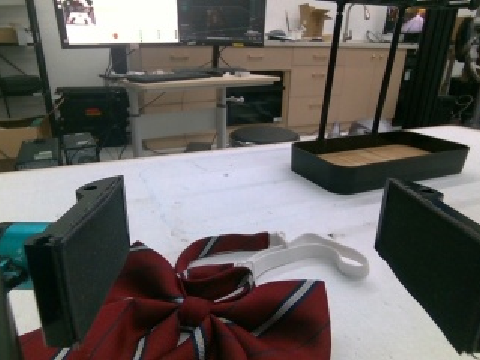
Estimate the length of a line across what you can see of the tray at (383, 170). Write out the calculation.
True span ~ 20.2 cm
Edges: (295, 171), (467, 151)
Span in the image = sqrt((467 - 295)**2 + (171 - 151)**2) = 173 px
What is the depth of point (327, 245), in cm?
22.5
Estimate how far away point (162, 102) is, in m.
2.53
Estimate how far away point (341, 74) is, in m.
3.00
